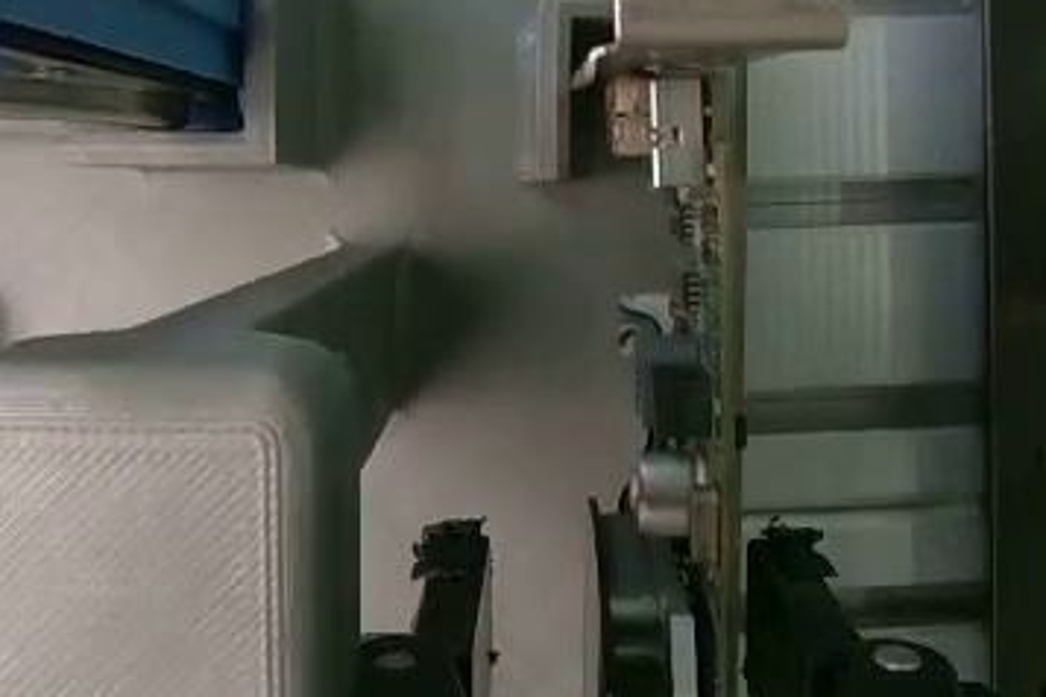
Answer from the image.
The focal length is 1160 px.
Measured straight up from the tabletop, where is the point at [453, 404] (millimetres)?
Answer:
about 0 mm
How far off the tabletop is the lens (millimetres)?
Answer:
about 215 mm
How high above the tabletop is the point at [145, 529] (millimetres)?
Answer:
about 141 mm
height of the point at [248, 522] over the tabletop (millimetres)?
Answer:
about 141 mm
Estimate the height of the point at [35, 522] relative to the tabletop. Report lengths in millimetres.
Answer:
about 141 mm
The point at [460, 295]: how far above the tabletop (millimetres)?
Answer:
about 0 mm
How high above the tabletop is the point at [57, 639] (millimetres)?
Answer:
about 141 mm
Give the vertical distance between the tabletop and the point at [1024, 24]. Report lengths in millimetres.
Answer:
about 17 mm
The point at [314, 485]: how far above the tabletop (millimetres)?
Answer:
about 139 mm
